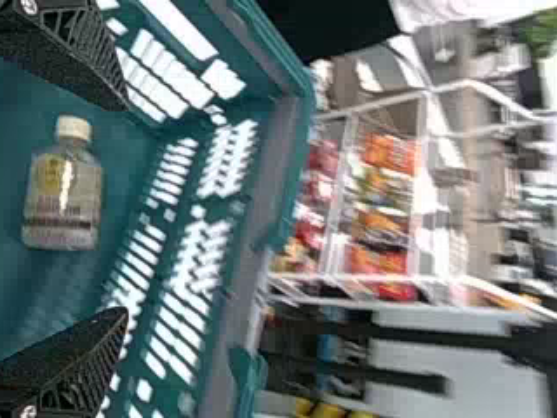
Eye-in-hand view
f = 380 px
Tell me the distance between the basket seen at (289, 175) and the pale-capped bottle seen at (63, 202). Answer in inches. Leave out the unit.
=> 8.5
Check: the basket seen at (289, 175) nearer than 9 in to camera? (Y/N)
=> N
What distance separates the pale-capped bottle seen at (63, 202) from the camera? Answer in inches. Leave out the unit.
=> 14.0
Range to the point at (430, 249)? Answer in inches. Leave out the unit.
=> 51.9
